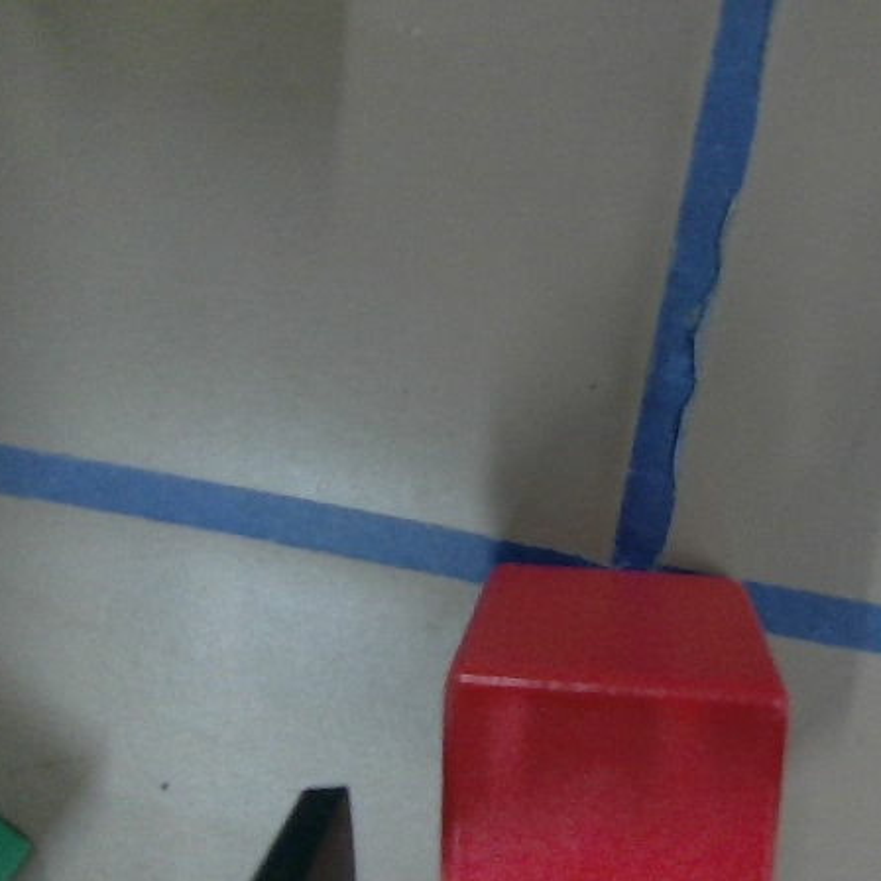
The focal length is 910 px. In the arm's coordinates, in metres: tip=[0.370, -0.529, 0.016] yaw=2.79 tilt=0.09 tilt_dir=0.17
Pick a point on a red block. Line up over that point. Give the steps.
Red block: at (616, 722)
Where the gripper would land: (623, 801)
Gap right in the image: about 0.000 m
Gap up in the image: about 0.027 m
Image right, in the arm's axes = (cos(yaw), sin(yaw)) = (cos(2.79), sin(2.79)) = (-0.939, 0.344)
Image up, in the arm's axes = (-sin(yaw), cos(yaw)) = (-0.344, -0.939)
Move = gap right * image right + gap up * image up = 0.000 * (-0.939, 0.344) + 0.027 * (-0.344, -0.939) = (-0.009, -0.025) m
Goal = tip + move = (0.370, -0.529) + (-0.009, -0.025) = (0.361, -0.554) m
Distance to move = sqrt((-0.009)^2 + (-0.025)^2) = 0.027 m
Lined up already (within 0.02 m)? 0.027 >= 0.02, so no
